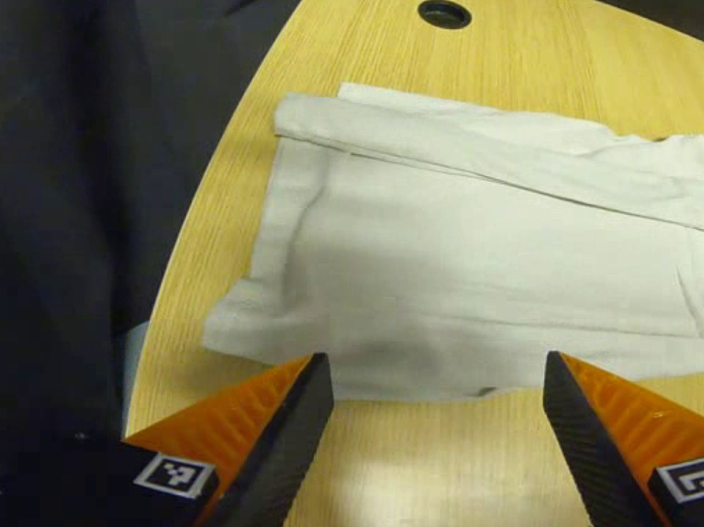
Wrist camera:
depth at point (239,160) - 30.7 cm
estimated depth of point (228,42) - 44.3 cm
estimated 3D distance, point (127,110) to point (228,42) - 18.0 cm
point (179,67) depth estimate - 45.3 cm
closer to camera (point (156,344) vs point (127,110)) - Point (156,344)
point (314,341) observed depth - 25.5 cm
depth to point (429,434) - 23.5 cm
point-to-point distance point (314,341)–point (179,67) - 40.8 cm
